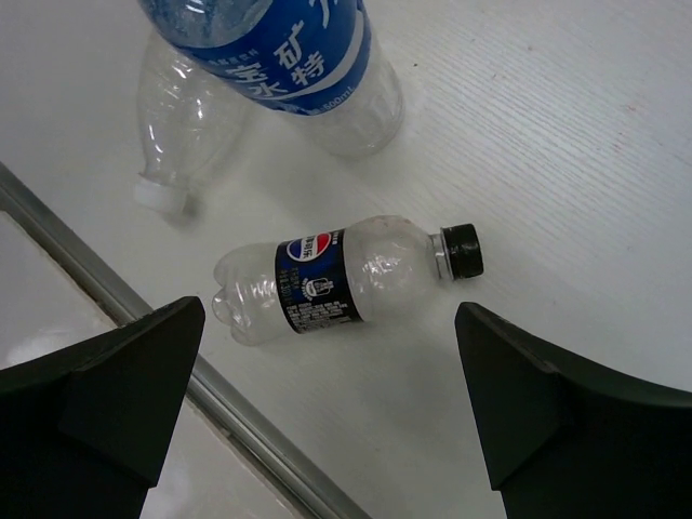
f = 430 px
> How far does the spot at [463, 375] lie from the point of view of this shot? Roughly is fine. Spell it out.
twenty-seven centimetres
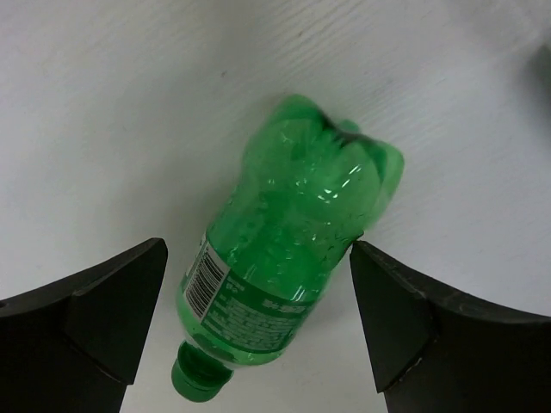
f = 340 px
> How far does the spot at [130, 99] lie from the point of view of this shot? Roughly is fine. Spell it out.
fifteen centimetres
